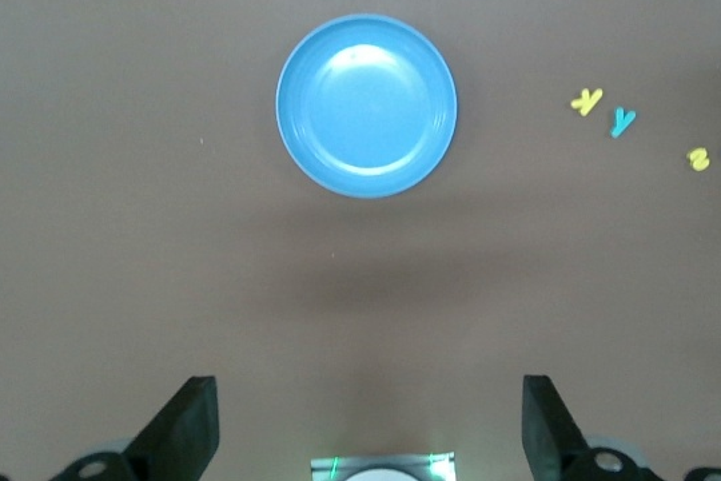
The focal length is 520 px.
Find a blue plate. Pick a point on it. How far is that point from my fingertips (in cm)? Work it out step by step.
Where the fingertips would meet: at (372, 387), depth ≈ 16.4 cm
Blue plate: at (366, 104), depth ≈ 58.0 cm
Forward = object depth − fingertip depth = 58.0 − 16.4 = 41.6 cm
Right of the fingertips ≈ -3.2 cm
Down from the fingertips ≈ -15.9 cm
Straight-line distance = √(forward² + right² + down²) = √(41.6² + (-3.2)² + (-15.9)²) = 44.6 cm
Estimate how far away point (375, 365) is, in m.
0.661
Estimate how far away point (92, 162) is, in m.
0.599
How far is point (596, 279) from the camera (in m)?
0.639
